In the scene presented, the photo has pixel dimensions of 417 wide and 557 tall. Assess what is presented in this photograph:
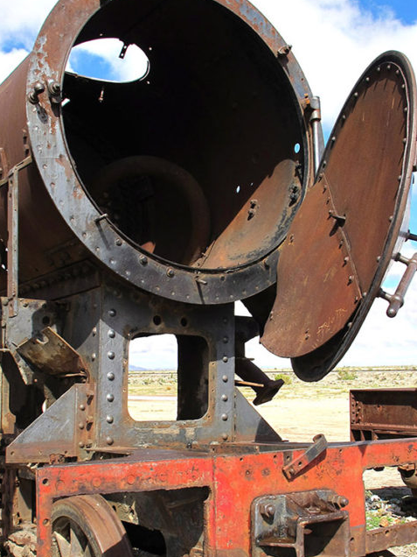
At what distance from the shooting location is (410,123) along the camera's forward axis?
339cm

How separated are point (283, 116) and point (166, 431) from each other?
2.16 metres

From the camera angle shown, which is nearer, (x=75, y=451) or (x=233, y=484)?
(x=233, y=484)

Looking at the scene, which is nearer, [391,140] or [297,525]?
[297,525]

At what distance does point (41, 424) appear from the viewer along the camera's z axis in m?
3.61

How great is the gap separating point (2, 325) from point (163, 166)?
149 cm

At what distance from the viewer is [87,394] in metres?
3.72

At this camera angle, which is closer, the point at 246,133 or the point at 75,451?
the point at 75,451

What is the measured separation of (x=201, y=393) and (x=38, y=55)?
2.17m

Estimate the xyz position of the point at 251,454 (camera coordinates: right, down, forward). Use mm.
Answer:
(182, 743, 2916)

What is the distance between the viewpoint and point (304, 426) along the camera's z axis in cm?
1863

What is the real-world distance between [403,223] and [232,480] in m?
1.41

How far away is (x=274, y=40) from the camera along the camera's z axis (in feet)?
14.3

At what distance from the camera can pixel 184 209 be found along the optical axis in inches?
199

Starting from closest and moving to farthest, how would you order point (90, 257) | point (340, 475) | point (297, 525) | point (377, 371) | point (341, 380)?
1. point (297, 525)
2. point (340, 475)
3. point (90, 257)
4. point (341, 380)
5. point (377, 371)

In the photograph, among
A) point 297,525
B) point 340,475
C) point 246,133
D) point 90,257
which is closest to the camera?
point 297,525

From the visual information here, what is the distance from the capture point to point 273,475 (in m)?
2.99

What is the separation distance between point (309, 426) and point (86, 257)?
52.9 feet

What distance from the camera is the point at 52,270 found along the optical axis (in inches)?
166

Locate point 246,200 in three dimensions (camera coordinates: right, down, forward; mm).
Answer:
(258, -515, 4764)

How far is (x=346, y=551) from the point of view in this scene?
2.87 meters

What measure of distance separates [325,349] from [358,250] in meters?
0.63

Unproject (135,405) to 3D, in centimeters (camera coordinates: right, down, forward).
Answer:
(-301, 522, 2832)
